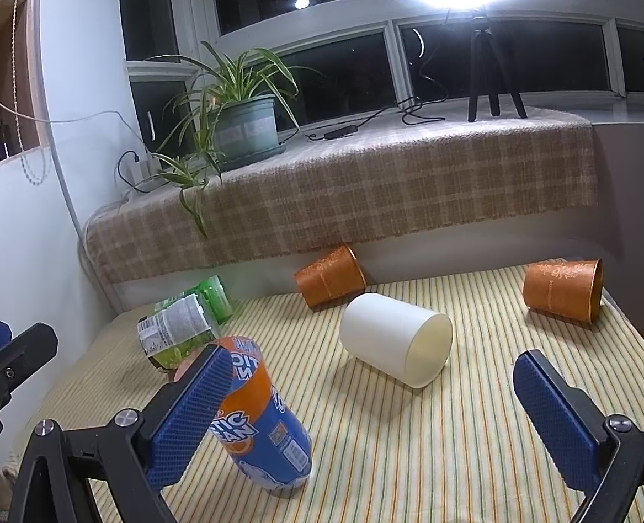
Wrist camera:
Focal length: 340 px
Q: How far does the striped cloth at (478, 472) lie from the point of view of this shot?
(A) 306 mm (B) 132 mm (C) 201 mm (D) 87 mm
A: (C)
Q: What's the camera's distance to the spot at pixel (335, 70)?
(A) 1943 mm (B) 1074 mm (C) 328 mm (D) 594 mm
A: (B)
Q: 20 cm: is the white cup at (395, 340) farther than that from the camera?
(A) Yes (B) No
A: (A)
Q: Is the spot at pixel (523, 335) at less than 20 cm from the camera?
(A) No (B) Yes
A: (A)
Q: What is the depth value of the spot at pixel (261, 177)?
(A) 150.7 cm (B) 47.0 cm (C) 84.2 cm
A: (B)
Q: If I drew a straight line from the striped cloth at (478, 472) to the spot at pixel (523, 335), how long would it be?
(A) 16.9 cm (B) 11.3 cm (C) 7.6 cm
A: (A)
